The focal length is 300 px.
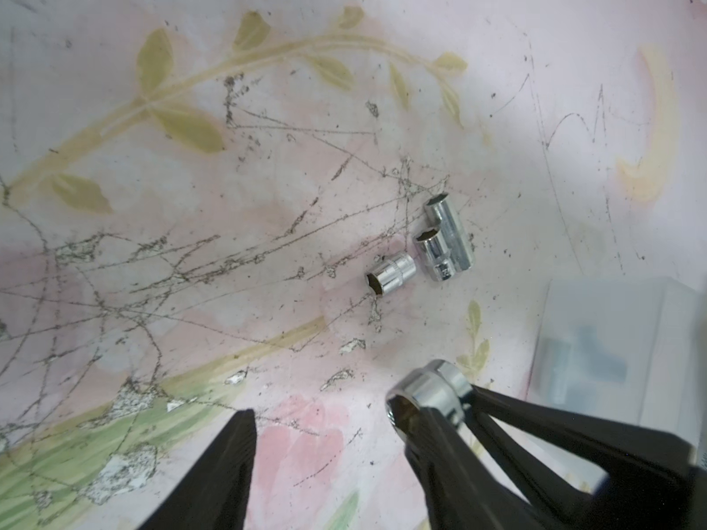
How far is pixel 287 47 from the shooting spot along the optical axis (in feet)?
0.473

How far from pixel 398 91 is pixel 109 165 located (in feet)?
0.503

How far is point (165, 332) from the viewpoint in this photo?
0.129 meters

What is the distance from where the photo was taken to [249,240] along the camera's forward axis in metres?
0.143

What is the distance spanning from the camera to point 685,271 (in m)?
0.419

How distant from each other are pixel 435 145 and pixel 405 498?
22.3cm

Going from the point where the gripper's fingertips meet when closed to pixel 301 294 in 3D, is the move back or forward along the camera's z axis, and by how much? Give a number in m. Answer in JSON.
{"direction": "forward", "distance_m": 0.062}

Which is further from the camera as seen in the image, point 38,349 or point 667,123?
point 667,123

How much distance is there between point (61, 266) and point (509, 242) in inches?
10.62

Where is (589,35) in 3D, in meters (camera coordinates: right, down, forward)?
(0.207, -0.189, 0.270)

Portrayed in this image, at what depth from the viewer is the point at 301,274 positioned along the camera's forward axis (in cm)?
15.8

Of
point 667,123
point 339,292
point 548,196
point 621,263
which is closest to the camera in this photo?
point 339,292

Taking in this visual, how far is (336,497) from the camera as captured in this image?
0.180 m

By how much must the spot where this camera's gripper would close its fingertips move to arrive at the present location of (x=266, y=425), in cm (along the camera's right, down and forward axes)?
(-4.0, 3.1, 5.9)

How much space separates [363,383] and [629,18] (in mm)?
409

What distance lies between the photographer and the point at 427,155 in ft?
0.633

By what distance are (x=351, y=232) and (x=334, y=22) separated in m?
0.104

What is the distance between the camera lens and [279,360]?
15.6 centimetres

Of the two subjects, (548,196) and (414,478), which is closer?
(414,478)

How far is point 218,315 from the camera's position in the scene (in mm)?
139

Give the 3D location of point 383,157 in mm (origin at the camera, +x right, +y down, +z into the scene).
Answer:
(17, -60, 177)

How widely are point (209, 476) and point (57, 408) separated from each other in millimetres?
98

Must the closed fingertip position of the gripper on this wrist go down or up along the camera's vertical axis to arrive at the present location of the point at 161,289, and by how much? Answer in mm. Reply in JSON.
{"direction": "up", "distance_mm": 38}

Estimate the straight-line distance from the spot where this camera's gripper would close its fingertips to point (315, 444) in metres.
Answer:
0.090

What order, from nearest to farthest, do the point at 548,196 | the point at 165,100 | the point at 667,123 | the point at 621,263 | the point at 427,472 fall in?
the point at 427,472, the point at 165,100, the point at 548,196, the point at 621,263, the point at 667,123

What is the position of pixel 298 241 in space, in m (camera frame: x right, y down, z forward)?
(-0.030, -0.012, 0.155)

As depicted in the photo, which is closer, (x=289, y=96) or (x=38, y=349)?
(x=38, y=349)
